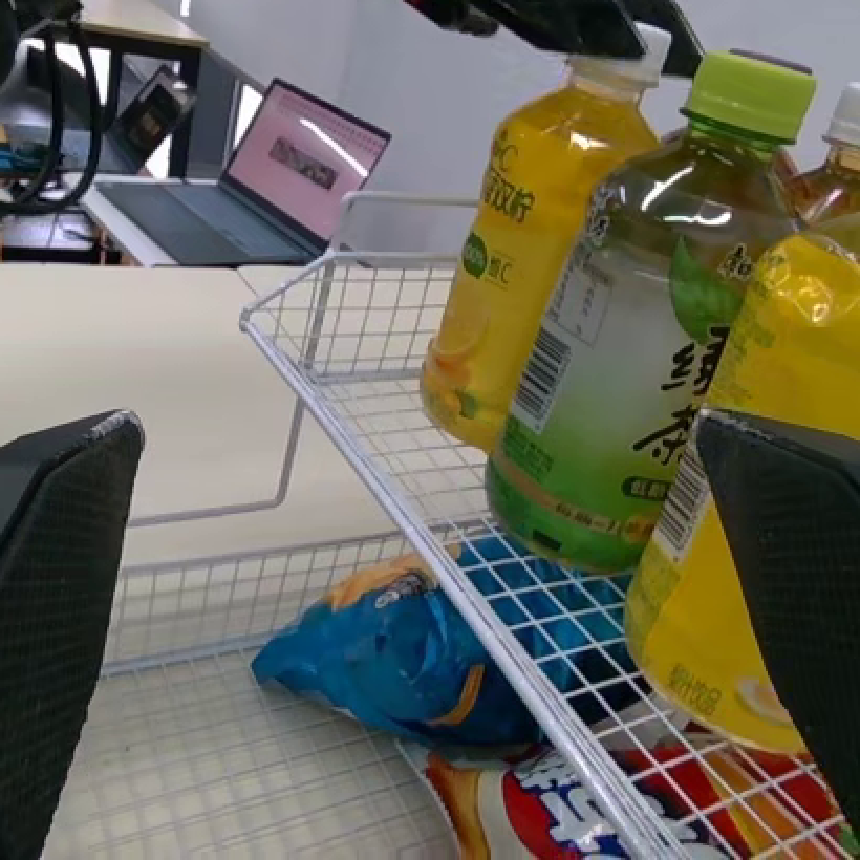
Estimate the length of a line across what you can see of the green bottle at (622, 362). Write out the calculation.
Physical span ≈ 15.3 cm
Edges: (533, 547), (768, 59)
Span in the image = √((768 − 533)² + (547 − 59)²) = 542 px
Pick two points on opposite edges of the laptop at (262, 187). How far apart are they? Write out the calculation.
Physical span ≈ 35.5 cm
Edges: (161, 246), (370, 126)
Span in the image = √((370 − 161)² + (246 − 126)²) = 241 px
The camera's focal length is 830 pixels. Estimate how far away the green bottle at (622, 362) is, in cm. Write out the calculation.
Depth = focal length × physical span ÷ span in the image = 830 × 15.3 ÷ 542 = 23.4 cm
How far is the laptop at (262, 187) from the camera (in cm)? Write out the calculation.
Depth = focal length × physical span ÷ span in the image = 830 × 35.5 ÷ 241 = 122.3 cm
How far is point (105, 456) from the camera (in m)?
0.090
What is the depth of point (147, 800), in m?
0.347
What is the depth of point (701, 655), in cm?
20.6
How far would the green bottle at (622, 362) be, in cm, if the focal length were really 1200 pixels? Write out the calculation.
Depth = focal length × physical span ÷ span in the image = 1200 × 15.3 ÷ 542 = 33.9 cm
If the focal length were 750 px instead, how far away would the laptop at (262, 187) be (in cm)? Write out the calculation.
Depth = focal length × physical span ÷ span in the image = 750 × 35.5 ÷ 241 = 110.5 cm
